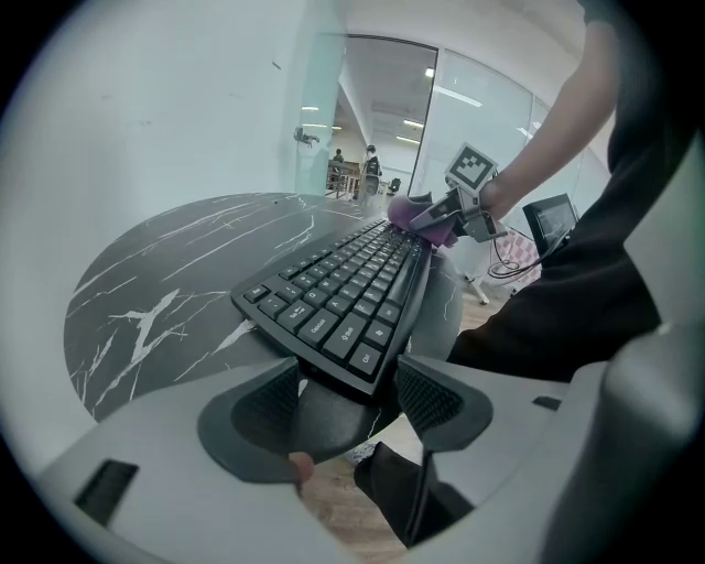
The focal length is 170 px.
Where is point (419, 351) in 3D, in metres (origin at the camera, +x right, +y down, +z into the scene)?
(0.055, 0.058, 0.123)

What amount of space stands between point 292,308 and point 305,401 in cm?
6.3

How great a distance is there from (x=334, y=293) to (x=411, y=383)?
0.091 m

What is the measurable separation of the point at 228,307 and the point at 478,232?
0.373 metres

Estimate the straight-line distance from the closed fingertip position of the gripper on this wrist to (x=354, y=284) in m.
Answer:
0.067

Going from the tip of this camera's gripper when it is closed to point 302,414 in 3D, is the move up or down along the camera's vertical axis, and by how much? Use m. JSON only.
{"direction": "down", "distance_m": 0.026}

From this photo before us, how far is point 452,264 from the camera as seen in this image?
0.284m

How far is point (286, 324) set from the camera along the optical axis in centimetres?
10.7

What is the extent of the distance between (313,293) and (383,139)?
4.579 metres

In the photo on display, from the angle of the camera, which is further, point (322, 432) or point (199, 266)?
point (199, 266)

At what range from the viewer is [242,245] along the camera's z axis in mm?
228

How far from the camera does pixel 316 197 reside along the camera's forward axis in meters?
0.617

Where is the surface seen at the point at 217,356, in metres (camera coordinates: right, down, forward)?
(-0.096, 0.055, 0.095)

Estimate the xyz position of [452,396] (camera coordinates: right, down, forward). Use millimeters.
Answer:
(38, 43, 49)

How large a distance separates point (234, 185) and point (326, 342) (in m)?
0.829

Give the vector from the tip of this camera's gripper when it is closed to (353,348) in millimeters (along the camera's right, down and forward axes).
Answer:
(-7, -9, -6)

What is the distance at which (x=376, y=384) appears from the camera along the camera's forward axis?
8.9cm

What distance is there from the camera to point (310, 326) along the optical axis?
110 mm

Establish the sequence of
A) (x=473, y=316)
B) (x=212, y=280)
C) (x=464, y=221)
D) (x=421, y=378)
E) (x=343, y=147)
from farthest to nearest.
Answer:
(x=343, y=147)
(x=473, y=316)
(x=464, y=221)
(x=212, y=280)
(x=421, y=378)

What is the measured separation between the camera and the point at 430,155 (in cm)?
135.5

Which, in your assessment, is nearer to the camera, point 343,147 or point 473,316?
point 473,316

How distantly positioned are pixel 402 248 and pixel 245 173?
82.2 centimetres

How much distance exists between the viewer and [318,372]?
0.306ft

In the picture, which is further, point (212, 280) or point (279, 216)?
point (279, 216)

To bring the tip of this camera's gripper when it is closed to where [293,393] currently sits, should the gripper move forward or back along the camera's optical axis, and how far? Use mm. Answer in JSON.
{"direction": "back", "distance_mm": 20}

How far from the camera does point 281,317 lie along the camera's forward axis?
0.361 feet

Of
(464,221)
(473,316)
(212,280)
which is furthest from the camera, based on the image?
(473,316)
